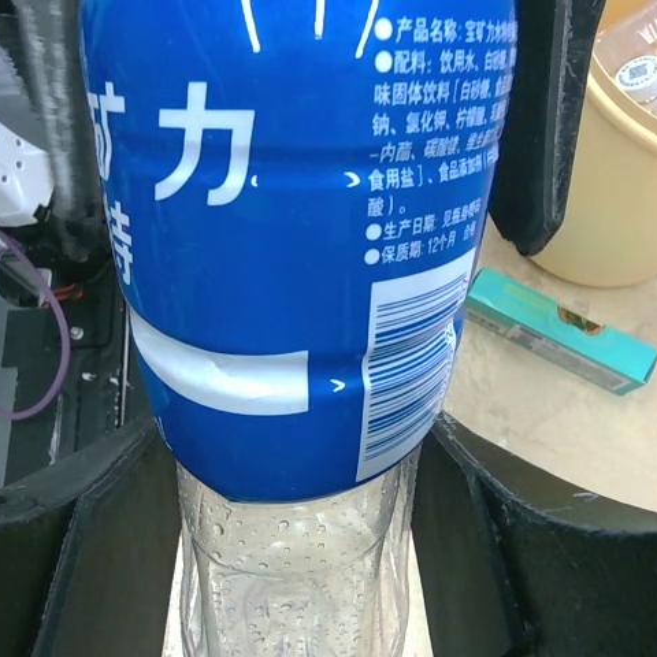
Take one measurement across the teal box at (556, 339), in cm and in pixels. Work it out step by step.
Real size ≈ 5.3 cm
Opposite edges: (548, 358), (570, 311)
Size in the image = √((570 - 548)² + (358 - 311)²) = 52 px
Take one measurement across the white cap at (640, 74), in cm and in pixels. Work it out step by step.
Real size ≈ 3.0 cm
Opposite edges: (636, 59), (649, 100)
Size in the image = √((649 - 636)² + (100 - 59)²) = 43 px
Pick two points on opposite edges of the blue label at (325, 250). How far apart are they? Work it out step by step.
Real size ≈ 5.1 cm
Opposite edges: (115, 250), (477, 250)
Size in the image = 477 - 115 = 362 px
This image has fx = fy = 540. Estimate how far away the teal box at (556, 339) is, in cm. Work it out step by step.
Distance from the camera = focal length × real size / size in the image = 540 × 5.3 / 52 = 55.0 cm
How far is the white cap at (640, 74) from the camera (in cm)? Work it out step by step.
Distance from the camera = focal length × real size / size in the image = 540 × 3.0 / 43 = 37.7 cm
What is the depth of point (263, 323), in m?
0.067
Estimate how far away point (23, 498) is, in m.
0.076
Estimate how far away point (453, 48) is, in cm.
5.9
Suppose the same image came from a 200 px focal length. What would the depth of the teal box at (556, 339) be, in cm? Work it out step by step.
Distance from the camera = focal length × real size / size in the image = 200 × 5.3 / 52 = 20.4 cm
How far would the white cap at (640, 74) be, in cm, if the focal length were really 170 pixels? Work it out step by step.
Distance from the camera = focal length × real size / size in the image = 170 × 3.0 / 43 = 11.9 cm
